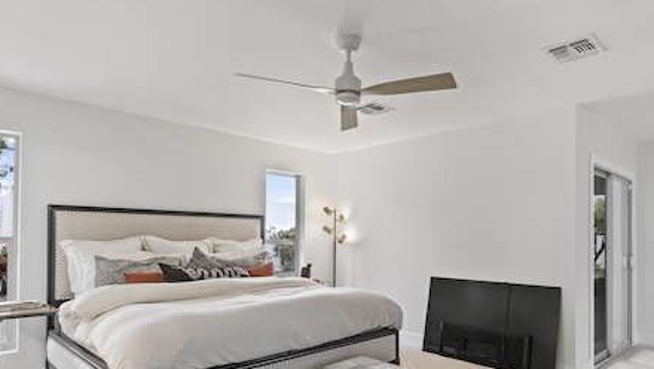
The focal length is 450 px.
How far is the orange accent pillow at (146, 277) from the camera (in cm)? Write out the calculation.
Opposite edges: (124, 278), (162, 276)
Actual size: about 31.9 cm
Apparent size = sqrt((162 - 124)^2 + (278 - 276)^2) = 38 px
Depth = focal length * actual size / apparent size = 450 * 31.9 / 38 = 377.8 cm
